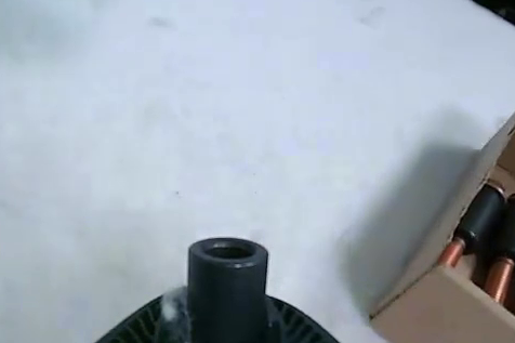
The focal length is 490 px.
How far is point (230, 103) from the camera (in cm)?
25.2
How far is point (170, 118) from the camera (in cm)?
23.9
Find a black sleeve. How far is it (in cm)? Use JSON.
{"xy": [227, 312], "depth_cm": 11.6}
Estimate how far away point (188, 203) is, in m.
0.216
